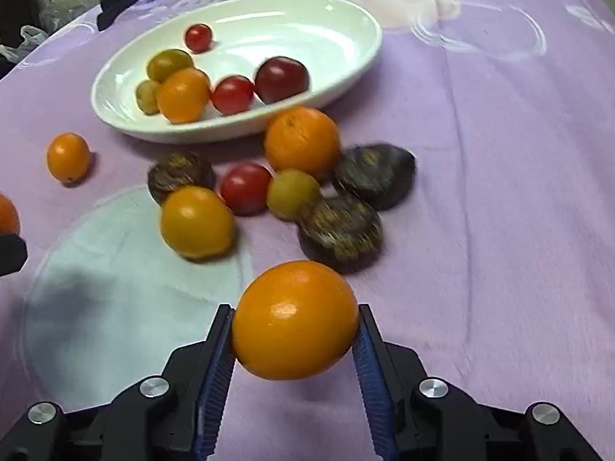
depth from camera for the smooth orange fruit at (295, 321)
That's 0.099 metres.

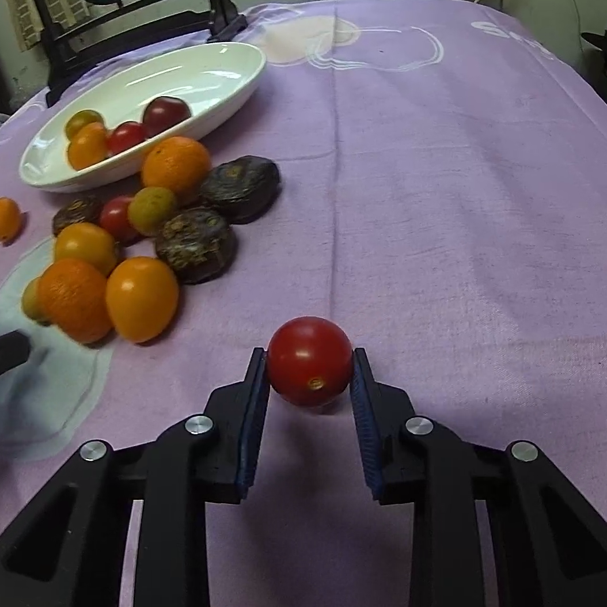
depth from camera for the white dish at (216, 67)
That's 0.328 metres.

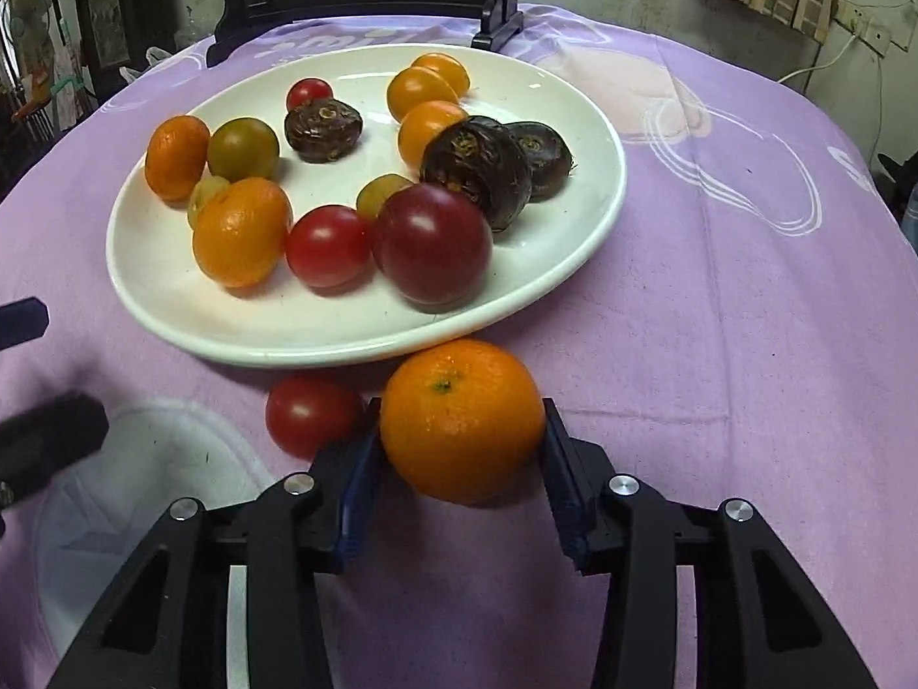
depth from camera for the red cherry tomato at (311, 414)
That's 0.103 metres.

